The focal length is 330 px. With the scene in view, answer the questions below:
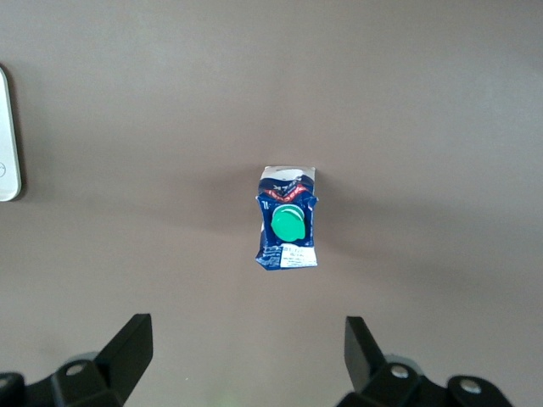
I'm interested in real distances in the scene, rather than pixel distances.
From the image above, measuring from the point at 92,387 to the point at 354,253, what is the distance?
1.542 ft

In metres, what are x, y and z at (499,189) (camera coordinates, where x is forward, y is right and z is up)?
(0.485, 0.337, 0.023)

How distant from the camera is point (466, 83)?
17.71 inches

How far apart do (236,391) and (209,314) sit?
174 mm

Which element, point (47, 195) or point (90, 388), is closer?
point (90, 388)

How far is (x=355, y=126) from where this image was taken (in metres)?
0.48

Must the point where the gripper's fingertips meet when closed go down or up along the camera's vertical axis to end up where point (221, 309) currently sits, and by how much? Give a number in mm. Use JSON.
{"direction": "down", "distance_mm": 124}

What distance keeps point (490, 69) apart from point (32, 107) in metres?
0.67

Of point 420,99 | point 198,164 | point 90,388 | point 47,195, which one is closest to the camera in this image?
point 90,388

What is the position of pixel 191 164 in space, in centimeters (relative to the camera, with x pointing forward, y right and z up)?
(50.9, -12.8, 6.3)

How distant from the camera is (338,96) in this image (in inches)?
18.37

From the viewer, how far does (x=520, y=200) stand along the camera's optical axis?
0.49m

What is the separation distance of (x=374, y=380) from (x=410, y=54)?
45.8 cm

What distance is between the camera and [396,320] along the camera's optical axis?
55.8 cm

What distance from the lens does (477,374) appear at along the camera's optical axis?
0.57 metres

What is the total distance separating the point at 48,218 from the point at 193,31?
0.39 metres

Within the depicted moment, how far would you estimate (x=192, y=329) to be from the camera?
0.59 meters

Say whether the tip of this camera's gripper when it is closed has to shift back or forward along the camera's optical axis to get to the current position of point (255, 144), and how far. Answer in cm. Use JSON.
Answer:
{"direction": "forward", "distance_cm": 33.0}

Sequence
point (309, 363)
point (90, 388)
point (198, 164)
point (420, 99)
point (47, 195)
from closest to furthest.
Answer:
point (90, 388) < point (420, 99) < point (198, 164) < point (47, 195) < point (309, 363)

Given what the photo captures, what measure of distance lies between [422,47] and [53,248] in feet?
2.19

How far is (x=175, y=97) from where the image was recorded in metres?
0.48

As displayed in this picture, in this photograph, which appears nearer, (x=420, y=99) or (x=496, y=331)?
(x=420, y=99)

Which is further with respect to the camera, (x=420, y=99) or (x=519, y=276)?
(x=519, y=276)

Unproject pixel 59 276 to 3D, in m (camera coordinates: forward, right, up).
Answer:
(0.584, -0.384, -0.129)

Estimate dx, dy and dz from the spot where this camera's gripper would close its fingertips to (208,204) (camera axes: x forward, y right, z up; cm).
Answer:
(36.2, -9.4, 6.0)

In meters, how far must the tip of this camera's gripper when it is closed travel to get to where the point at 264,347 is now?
0.47

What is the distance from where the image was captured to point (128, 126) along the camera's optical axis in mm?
501
